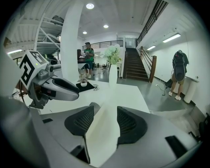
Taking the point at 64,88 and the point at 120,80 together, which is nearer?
the point at 64,88

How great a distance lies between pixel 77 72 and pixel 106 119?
3.386ft

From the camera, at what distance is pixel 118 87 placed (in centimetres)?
49.1

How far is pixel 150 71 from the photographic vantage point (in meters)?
2.040

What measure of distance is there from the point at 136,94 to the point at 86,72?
2.224 m

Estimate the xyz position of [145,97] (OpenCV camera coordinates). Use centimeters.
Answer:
(105.5, 35.7, 110.2)

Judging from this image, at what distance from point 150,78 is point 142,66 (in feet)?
3.578

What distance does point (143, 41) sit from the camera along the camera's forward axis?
229.1 centimetres

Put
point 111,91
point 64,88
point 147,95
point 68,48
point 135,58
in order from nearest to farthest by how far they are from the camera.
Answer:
1. point 64,88
2. point 111,91
3. point 68,48
4. point 147,95
5. point 135,58

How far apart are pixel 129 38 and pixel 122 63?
4.730 m

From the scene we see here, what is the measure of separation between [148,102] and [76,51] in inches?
74.83

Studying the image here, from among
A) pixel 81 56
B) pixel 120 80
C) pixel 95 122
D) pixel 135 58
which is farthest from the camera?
pixel 135 58

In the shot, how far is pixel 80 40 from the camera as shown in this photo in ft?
16.793

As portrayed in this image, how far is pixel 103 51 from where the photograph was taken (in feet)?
1.075

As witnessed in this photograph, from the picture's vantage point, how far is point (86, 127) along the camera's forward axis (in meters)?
0.069

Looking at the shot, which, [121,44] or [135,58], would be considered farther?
[121,44]

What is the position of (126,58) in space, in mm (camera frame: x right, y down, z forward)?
(1013, -1195, 2095)

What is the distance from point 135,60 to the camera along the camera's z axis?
121.87 inches

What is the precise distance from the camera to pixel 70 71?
2.711ft

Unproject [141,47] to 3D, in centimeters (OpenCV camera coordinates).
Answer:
(291.4, -291.6, 286.4)

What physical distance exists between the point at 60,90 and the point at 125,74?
8.371 feet

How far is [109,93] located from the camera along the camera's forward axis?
0.385 m
